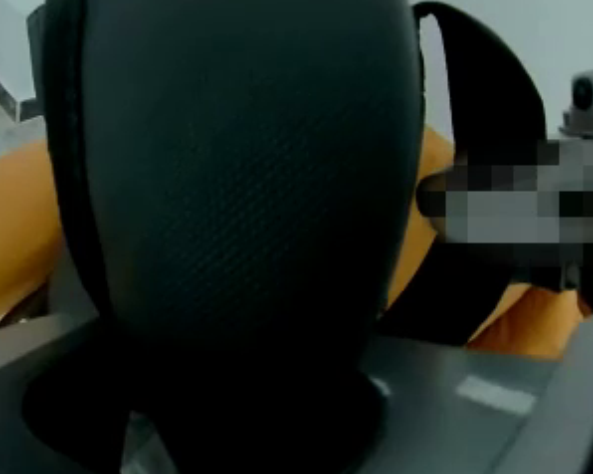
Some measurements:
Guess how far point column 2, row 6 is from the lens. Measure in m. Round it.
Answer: 0.40
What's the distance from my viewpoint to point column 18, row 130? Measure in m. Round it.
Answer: 0.66
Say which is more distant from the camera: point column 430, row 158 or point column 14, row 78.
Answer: point column 14, row 78
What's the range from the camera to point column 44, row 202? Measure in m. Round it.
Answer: 0.19
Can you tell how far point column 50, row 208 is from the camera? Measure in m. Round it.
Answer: 0.20
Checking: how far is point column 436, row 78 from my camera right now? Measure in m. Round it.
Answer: 0.47
